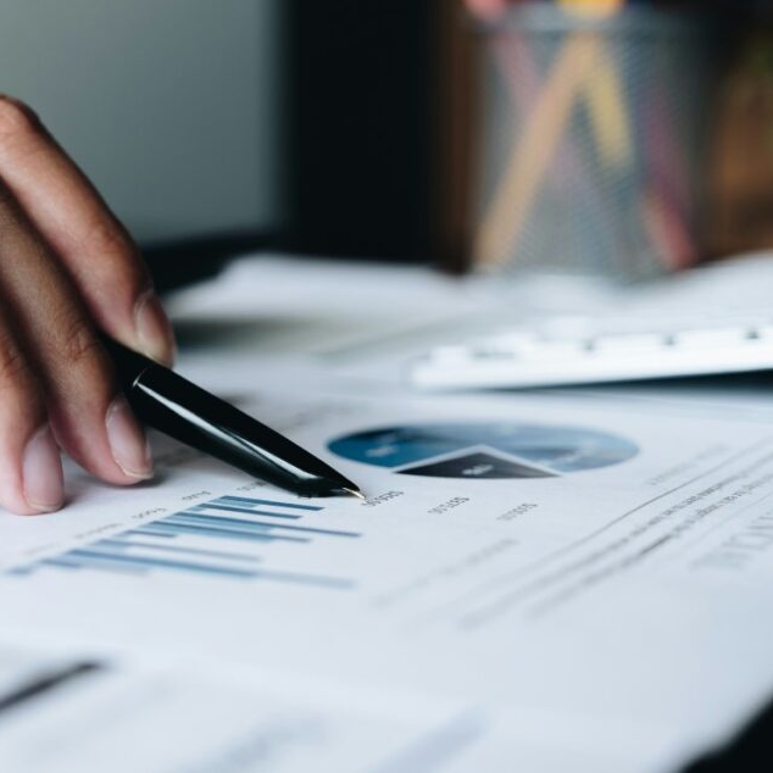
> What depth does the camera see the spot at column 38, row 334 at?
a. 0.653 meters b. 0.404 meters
b
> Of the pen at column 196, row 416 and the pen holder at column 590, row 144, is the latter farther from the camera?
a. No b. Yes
b
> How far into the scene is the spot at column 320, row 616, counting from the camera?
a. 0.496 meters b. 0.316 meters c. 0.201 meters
b
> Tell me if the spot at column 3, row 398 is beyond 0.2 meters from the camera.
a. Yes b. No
a
